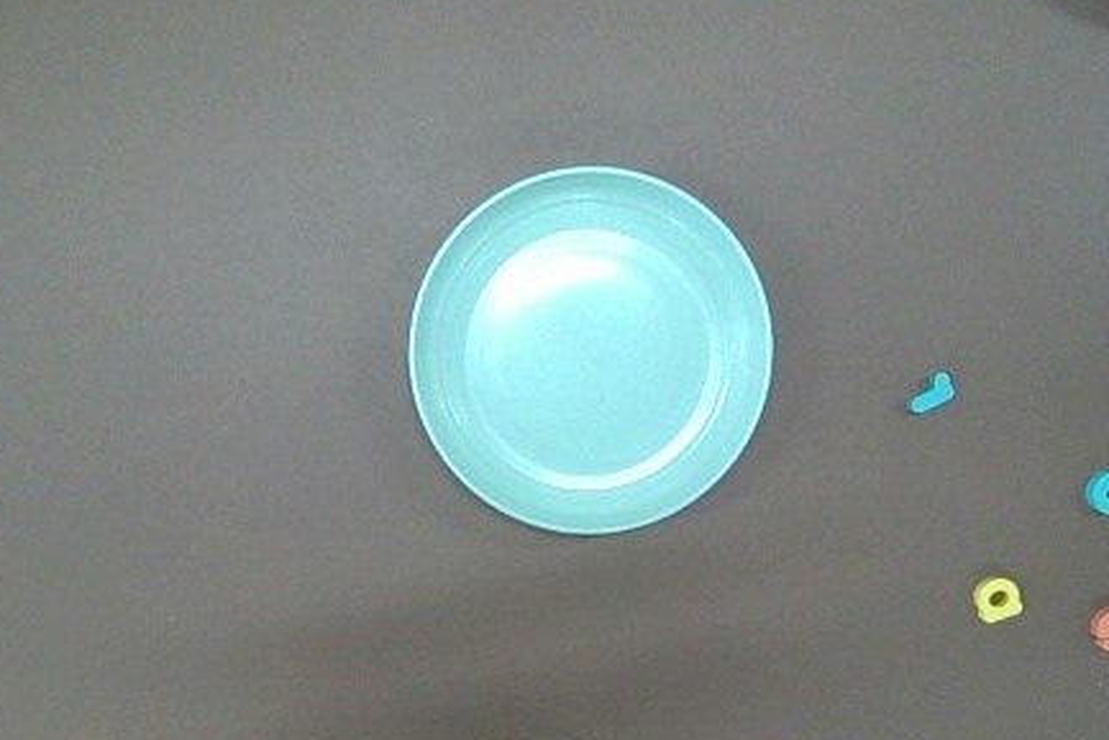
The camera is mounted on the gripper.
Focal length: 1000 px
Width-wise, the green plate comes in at 19.8 cm.
